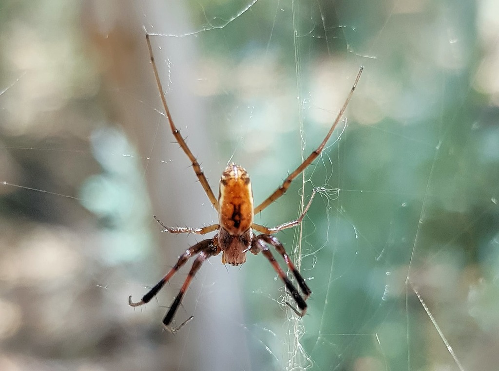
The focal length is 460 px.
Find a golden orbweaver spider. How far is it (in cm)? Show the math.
Pixel: (236, 220)
Edge pixels: (174, 331), (361, 68)
Size in the image = sqrt((361 - 174)^2 + (331 - 68)^2) = 323 px
Actual size ≈ 2.5 cm
Distance = focal length * actual size / size in the image = 460 * 2.5 / 323 = 3.6 cm
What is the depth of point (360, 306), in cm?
4.3
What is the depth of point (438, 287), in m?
0.045
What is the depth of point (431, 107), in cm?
4.4
